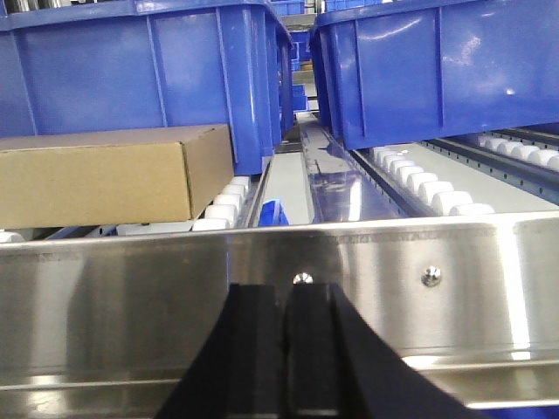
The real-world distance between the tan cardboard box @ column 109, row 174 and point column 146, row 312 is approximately 12.0 centimetres.
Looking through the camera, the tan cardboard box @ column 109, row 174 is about 28.6 centimetres away.
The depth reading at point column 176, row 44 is 40.8 centimetres.
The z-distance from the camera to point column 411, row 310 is 19.8 centimetres.
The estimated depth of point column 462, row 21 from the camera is 52.8 centimetres.
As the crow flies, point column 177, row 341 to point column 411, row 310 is 11.0 centimetres.
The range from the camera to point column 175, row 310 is 20.2 centimetres.
